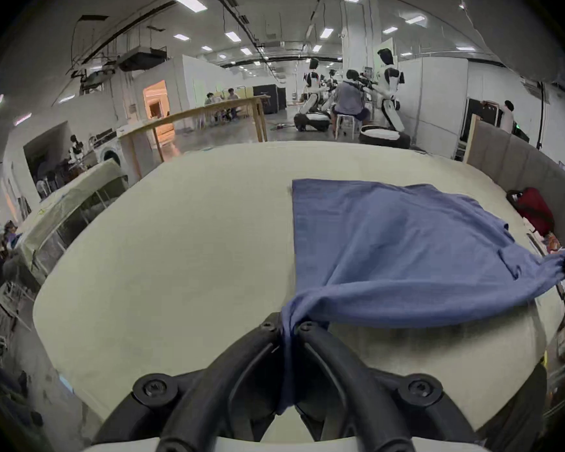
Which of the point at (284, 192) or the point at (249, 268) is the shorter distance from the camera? point at (249, 268)
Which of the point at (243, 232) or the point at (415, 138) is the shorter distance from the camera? point at (243, 232)
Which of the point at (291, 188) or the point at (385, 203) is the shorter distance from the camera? point at (385, 203)
